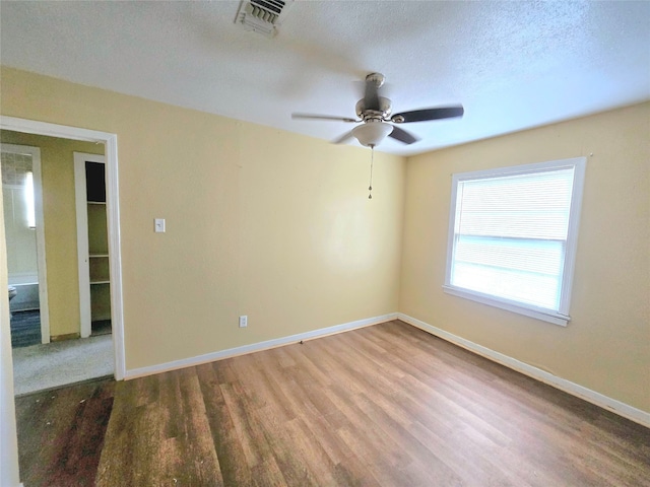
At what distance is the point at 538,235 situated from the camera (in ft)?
8.54

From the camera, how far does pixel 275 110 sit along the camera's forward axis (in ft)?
7.89

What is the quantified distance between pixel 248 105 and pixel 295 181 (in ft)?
3.12

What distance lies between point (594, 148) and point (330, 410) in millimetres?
3127

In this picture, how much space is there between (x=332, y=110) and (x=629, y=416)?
3478 mm

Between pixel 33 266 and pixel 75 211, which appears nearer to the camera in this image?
pixel 75 211

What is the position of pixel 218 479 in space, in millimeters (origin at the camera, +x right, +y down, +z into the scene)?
(-600, 1335, 1482)

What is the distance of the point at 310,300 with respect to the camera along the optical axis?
3332 millimetres

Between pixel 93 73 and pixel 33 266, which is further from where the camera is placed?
pixel 33 266

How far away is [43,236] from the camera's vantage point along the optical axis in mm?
2840

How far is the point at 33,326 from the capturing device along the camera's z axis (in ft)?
11.2

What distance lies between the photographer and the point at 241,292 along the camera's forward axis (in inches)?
112

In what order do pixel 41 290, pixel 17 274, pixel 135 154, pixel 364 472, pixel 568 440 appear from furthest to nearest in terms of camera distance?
pixel 17 274 → pixel 41 290 → pixel 135 154 → pixel 568 440 → pixel 364 472

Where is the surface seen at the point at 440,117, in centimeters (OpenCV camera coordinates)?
(75, -82, 171)

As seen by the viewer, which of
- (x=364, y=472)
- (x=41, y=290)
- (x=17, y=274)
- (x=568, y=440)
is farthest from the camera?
(x=17, y=274)

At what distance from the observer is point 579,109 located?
217cm

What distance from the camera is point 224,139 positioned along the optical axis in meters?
2.62

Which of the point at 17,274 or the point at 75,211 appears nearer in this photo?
the point at 75,211

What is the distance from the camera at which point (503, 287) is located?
114 inches

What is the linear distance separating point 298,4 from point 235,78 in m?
0.83

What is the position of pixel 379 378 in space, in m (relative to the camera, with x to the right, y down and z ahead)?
(0.52, 1.30, 2.51)

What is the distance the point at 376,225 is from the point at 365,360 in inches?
72.4

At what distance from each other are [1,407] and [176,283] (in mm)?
1370
